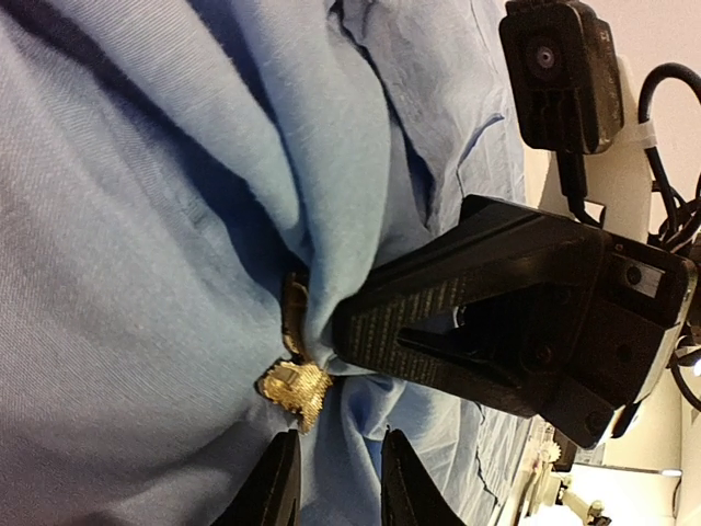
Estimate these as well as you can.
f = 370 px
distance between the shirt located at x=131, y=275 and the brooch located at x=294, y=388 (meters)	0.05
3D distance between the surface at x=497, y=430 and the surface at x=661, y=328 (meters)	0.30
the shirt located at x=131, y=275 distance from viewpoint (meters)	0.06
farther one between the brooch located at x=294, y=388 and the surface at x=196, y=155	brooch located at x=294, y=388
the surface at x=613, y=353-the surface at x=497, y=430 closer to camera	surface at x=613, y=353
